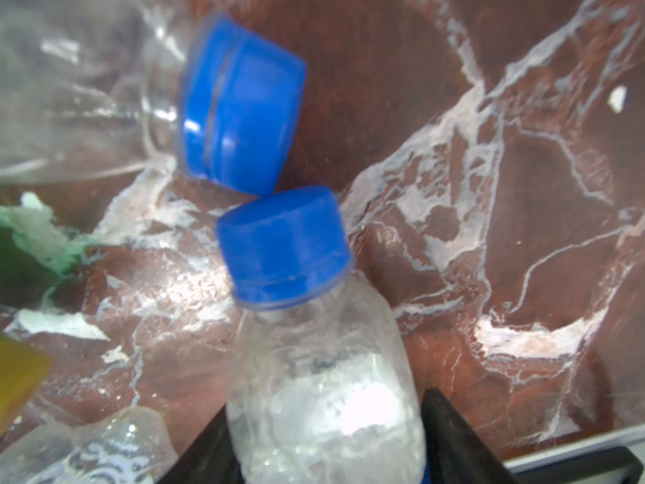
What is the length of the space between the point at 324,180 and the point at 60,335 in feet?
0.35

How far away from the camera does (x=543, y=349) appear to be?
0.405 feet

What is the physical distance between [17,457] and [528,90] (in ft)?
0.78

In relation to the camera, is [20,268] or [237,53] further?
[20,268]

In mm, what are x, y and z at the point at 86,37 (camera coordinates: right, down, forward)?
(-58, -48, 71)

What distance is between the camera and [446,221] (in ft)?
0.32

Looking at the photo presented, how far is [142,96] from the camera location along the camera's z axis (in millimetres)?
76

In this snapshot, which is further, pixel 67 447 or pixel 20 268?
pixel 67 447

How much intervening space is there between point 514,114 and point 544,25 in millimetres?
22

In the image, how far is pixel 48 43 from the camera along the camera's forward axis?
2.80 inches

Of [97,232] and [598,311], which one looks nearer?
[97,232]

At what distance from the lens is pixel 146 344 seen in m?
0.10

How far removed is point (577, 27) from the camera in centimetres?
7.7

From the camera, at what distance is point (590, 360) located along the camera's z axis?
129 mm

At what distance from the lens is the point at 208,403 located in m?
0.12

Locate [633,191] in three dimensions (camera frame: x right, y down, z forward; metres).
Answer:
(0.117, -0.018, 0.097)
